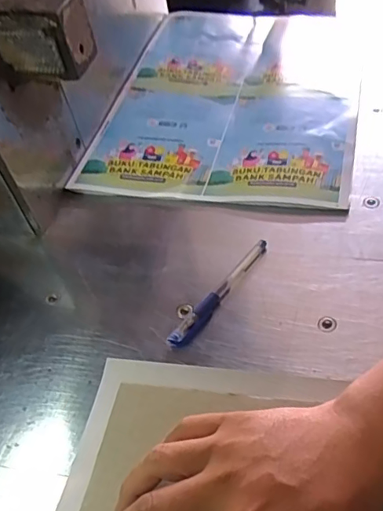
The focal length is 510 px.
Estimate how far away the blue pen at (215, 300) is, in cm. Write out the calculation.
Opposite edges: (266, 241), (171, 347)
Physical size across the view: about 13.7 cm
Apparent size = sqrt((266 - 171)^2 + (347 - 241)^2) = 142 px
Distance from the camera = focal length * physical size / apparent size = 510 * 13.7 / 142 = 49.2 cm
